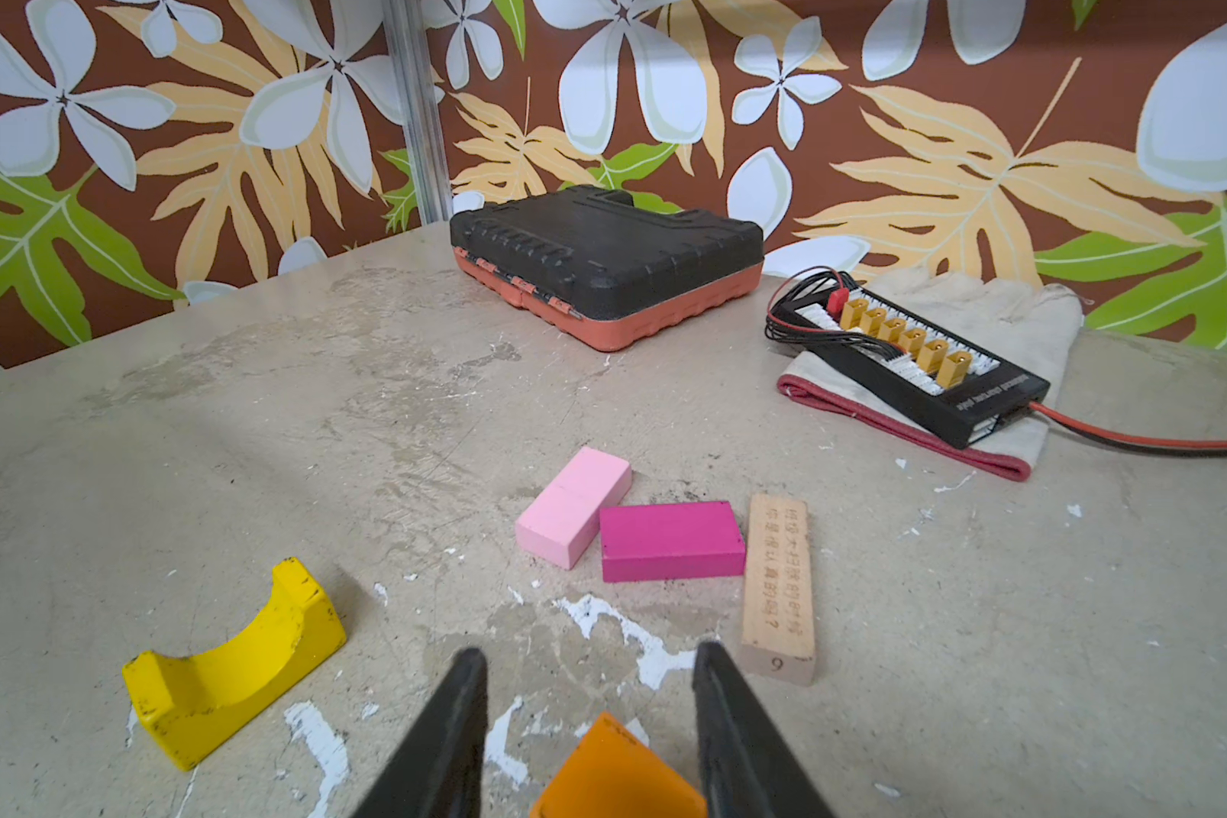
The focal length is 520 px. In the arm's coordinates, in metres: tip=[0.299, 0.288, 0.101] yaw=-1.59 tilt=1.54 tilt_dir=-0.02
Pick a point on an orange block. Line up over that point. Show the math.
Orange block: at (620, 792)
Spot straight below the gripper: (590, 810)
Gap right in the image ≈ 0.007 m
Gap up in the image ≈ 0.003 m
Image right, in the arm's axes = (cos(yaw), sin(yaw)) = (cos(-1.59), sin(-1.59)) = (-0.019, -1.000)
Image up, in the arm's axes = (-sin(yaw), cos(yaw)) = (1.000, -0.019)
Move = gap right × image right + gap up × image up = 0.007 × (-0.019, -1.000) + 0.003 × (1.000, -0.019) = (0.003, -0.007) m
Target = tip + move = (0.299, 0.288) + (0.003, -0.007) = (0.302, 0.281) m
Length of the move = √(0.003² + (-0.007)²) = 0.008 m
Lined up before moving (within 0.02 m)? 0.008 < 0.02, so yes
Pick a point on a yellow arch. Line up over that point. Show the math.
Yellow arch: at (234, 673)
Spot straight below the gripper: (590, 810)
Gap right in the image ≈ -0.128 m
Gap up in the image ≈ 0.058 m
Image right, in the arm's axes = (cos(yaw), sin(yaw)) = (cos(-1.59), sin(-1.59)) = (-0.019, -1.000)
Image up, in the arm's axes = (-sin(yaw), cos(yaw)) = (1.000, -0.019)
Move = gap right × image right + gap up × image up = -0.128 × (-0.019, -1.000) + 0.058 × (1.000, -0.019) = (0.060, 0.127) m
Target = tip + move = (0.299, 0.288) + (0.060, 0.127) = (0.359, 0.415) m
Length of the move = √(0.060² + 0.127²) = 0.140 m
Lined up before moving (within 0.02 m)? 0.140 ≥ 0.02, so no
